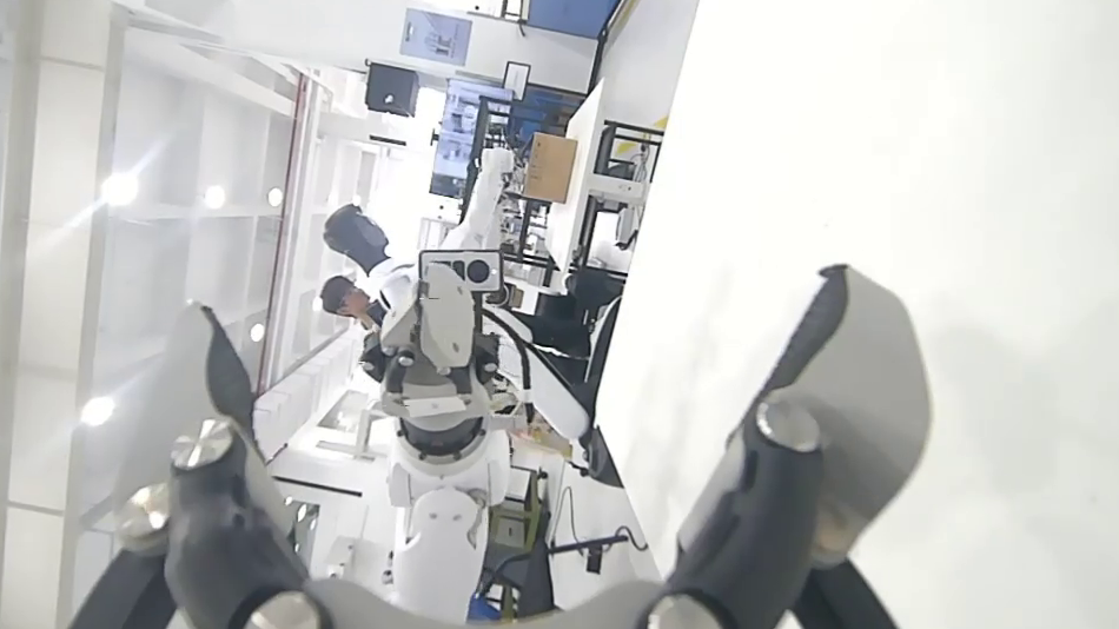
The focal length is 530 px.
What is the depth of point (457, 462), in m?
0.394
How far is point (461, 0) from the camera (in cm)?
547.9
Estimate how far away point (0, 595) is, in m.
3.171
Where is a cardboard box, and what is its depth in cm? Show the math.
Pixel: (549, 170)
Edge pixels: (544, 201), (556, 136)
Apparent span = √((556 - 544)² + (201 - 136)²) = 66 px
Actual span ≈ 23.0 cm
Depth = focal length × actual span / apparent span = 530 × 23.0 / 66 = 184.7 cm
